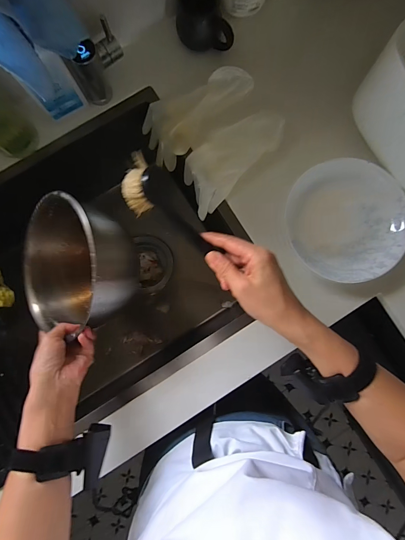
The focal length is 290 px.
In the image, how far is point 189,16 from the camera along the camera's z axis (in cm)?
48.1

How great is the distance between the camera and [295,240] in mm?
465

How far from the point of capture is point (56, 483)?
0.342 metres

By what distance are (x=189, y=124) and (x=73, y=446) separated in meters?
0.515

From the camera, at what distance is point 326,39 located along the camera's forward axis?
20.79 inches

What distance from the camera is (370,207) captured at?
48.4 cm

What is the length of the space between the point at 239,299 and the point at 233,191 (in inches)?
9.73

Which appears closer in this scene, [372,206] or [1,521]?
[1,521]

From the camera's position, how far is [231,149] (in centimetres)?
48.9

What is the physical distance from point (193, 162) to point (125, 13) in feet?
0.820

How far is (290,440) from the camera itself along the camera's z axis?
41.4 centimetres

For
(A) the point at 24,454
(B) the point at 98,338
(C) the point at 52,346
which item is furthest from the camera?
(B) the point at 98,338

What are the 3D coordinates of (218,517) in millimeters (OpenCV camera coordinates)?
(16, 225, 262)

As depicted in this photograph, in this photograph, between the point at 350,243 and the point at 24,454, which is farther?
the point at 350,243

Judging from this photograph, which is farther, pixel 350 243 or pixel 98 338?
pixel 98 338

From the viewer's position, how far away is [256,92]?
499mm

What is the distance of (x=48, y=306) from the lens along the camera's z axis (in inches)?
19.52

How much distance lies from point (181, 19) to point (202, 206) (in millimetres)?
307

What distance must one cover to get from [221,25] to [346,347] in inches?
20.73

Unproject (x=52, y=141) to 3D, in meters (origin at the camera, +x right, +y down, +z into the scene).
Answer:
(-0.264, -0.227, 0.525)

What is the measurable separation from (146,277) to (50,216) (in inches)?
12.10

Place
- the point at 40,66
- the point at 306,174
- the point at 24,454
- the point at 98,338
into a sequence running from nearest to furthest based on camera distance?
the point at 40,66
the point at 24,454
the point at 306,174
the point at 98,338

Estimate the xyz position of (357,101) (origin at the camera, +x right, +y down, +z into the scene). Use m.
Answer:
(0.247, -0.268, 0.459)
